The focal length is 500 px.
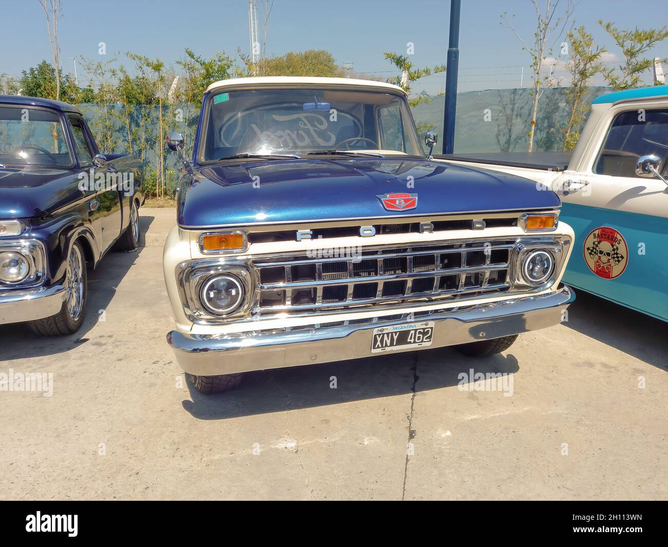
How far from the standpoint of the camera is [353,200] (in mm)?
2424

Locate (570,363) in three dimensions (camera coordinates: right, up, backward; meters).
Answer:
(1.69, -0.64, -3.55)

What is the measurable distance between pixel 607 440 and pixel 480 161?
3.16 meters

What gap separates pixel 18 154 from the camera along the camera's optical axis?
4.42 metres

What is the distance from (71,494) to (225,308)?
3.58ft

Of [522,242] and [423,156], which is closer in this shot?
[522,242]

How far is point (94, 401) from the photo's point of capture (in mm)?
3051

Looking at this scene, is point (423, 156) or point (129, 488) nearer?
point (129, 488)

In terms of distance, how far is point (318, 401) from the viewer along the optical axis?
3.02 m

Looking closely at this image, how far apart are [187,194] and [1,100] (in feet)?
10.1

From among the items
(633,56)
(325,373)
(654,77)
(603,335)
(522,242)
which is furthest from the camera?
(633,56)

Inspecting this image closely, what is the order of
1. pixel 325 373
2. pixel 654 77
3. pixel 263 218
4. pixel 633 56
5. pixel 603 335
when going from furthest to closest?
pixel 633 56
pixel 654 77
pixel 603 335
pixel 325 373
pixel 263 218

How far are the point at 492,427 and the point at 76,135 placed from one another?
4.61 metres

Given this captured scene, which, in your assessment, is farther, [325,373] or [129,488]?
[325,373]

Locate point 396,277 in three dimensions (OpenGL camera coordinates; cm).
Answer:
(32, -2, -257)

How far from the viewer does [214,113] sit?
11.8 feet

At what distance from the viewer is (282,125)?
11.8 ft

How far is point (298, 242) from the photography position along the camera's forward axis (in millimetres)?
2357

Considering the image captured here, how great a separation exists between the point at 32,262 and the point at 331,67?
35277 millimetres

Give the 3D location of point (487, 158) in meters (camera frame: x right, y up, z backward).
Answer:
(1.67, 1.25, -5.39)

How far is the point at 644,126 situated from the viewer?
12.0 feet

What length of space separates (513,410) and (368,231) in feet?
4.76

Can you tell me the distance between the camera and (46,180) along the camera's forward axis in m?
3.89
